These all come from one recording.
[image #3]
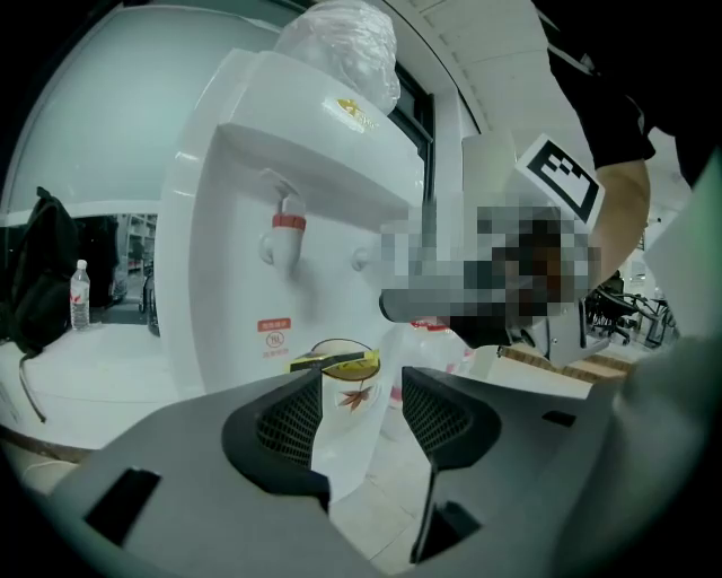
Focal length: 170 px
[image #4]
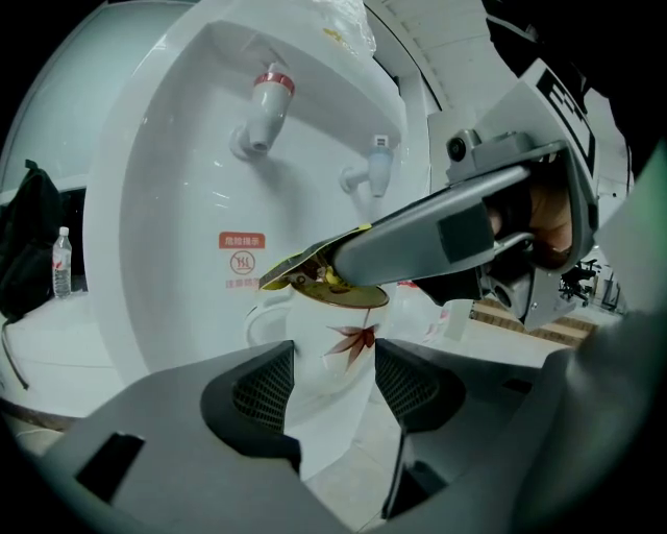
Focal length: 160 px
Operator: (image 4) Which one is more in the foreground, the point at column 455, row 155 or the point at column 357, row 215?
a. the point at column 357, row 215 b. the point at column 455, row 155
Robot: b.
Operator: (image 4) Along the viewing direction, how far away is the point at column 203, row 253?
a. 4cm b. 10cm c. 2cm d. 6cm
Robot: b.
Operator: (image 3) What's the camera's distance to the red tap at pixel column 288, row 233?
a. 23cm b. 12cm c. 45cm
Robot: b.
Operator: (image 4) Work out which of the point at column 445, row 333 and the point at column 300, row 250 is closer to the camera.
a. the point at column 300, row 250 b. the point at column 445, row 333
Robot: a.
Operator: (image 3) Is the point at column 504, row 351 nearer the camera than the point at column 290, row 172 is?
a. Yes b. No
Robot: b.
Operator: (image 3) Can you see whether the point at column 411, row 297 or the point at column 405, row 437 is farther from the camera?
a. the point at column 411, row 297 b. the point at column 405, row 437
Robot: b.
